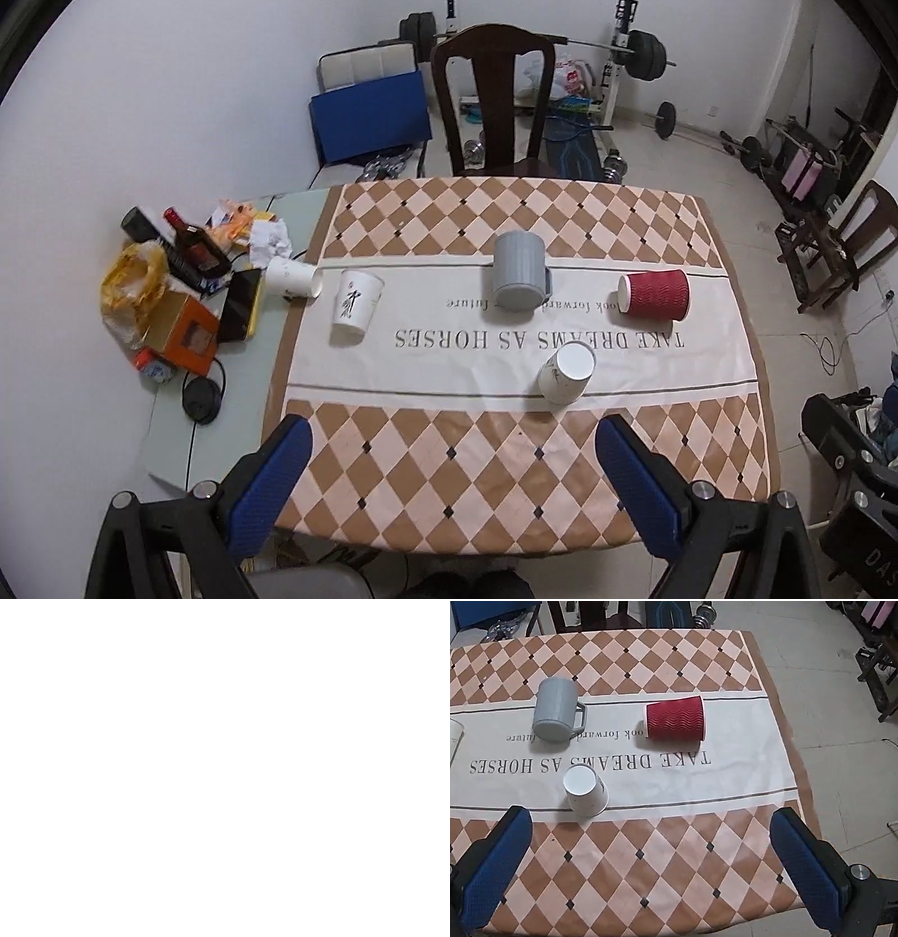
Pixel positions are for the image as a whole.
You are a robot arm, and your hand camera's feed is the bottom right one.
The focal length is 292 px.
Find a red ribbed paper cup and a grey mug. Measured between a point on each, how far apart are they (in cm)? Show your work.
Red ribbed paper cup: pixel (675, 718), depth ≈ 51.5 cm
Grey mug: pixel (557, 709), depth ≈ 50.4 cm
Offset in the image plane ≈ 21.2 cm
Depth offset = 51.5 − 50.4 = 1.1 cm
Distance = √(offset in the image plane² + depth offset²) = √(21.2² + 1.1²) = 21.2 cm
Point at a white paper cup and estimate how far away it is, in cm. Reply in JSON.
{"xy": [585, 790], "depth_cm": 41.7}
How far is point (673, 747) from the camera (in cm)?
56.0
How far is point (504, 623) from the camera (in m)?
1.191
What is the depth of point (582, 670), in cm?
65.5
